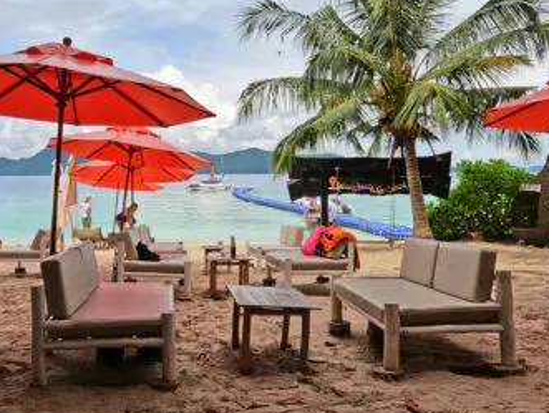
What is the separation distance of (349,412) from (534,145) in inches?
564

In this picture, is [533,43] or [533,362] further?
[533,43]

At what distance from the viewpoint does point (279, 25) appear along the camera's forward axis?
1512 cm

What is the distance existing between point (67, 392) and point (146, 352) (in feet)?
3.68

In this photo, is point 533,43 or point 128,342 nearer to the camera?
point 128,342

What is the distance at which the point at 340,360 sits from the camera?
470 centimetres

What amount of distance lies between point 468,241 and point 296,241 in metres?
6.82

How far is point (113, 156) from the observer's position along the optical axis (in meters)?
9.15

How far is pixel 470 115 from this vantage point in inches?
557

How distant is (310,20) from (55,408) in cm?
1329

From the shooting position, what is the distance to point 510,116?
6.49 metres

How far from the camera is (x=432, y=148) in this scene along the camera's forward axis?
15.7 m

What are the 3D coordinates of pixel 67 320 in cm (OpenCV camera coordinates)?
(-138, 75, 386)

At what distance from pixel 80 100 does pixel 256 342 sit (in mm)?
2857

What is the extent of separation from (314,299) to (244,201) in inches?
1882

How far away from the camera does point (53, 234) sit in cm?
450

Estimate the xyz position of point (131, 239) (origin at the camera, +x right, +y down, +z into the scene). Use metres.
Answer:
(-2.01, 0.45, 8.14)

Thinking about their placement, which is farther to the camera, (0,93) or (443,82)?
(443,82)

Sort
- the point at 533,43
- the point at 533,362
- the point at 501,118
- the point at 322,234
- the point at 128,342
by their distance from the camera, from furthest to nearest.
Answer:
the point at 533,43 > the point at 322,234 > the point at 501,118 > the point at 533,362 > the point at 128,342

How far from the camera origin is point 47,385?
12.6 ft

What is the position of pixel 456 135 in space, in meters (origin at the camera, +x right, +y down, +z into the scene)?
(4.50, -1.82, 15.12)

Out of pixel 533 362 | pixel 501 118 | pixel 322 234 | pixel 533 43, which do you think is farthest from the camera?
pixel 533 43

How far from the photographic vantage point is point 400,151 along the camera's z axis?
647 inches
